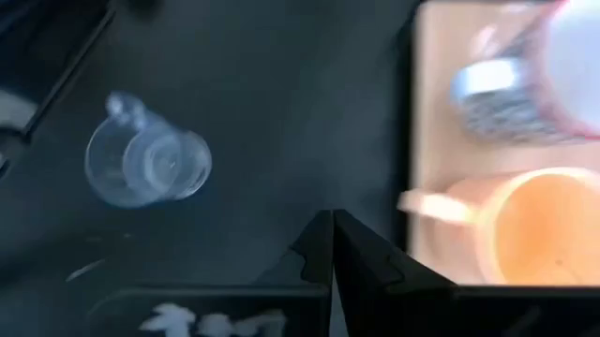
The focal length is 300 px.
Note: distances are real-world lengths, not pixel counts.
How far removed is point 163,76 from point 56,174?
0.155m

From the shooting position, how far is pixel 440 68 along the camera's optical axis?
0.266 metres

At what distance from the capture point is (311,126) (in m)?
0.315

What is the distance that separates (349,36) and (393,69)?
2.30 inches

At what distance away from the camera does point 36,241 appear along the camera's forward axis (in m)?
0.318

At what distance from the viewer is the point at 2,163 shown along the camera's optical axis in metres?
0.322

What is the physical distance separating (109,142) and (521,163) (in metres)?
0.401

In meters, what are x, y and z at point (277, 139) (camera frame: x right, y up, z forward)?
(-0.025, 0.031, 0.315)

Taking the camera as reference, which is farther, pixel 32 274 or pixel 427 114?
pixel 32 274

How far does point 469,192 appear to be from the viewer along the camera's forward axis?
219 millimetres

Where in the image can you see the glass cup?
[145,161]

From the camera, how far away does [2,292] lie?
317 millimetres

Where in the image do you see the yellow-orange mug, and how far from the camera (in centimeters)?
(544,225), 19.6 centimeters

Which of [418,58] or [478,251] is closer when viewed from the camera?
[478,251]

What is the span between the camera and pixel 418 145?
0.871ft

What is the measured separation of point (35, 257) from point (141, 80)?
0.219 meters

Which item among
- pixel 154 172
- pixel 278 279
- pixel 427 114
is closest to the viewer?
pixel 278 279

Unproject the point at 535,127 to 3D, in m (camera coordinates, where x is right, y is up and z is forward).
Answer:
(0.139, 0.025, 0.178)

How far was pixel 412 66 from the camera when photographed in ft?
1.035
